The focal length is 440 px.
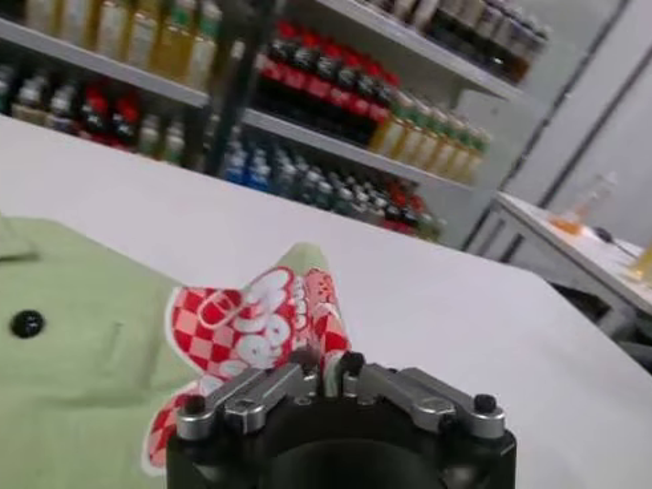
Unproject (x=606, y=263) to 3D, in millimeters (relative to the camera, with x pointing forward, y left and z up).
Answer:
(1218, -751, -52)

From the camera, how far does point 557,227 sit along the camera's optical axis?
4.472 ft

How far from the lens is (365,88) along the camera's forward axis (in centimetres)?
131.7

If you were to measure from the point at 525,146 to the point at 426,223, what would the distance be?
402 mm

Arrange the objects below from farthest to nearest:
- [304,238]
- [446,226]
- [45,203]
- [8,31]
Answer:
[446,226]
[8,31]
[304,238]
[45,203]

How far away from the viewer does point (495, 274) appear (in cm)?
72.5

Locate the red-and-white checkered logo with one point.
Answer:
[260,326]

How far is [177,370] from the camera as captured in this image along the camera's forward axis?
271 mm

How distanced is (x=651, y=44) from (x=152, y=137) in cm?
249.8

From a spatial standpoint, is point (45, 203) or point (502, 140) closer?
point (45, 203)

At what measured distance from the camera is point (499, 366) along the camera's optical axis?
473 mm

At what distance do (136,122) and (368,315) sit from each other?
1.003 meters

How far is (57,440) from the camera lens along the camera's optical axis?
0.198m

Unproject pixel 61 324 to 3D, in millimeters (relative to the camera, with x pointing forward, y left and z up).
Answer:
(255, 161, -49)

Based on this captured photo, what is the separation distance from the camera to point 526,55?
1.454 metres

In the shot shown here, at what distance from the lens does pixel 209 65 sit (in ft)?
3.729

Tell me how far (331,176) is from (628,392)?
3.651 ft

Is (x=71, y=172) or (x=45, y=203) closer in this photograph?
(x=45, y=203)
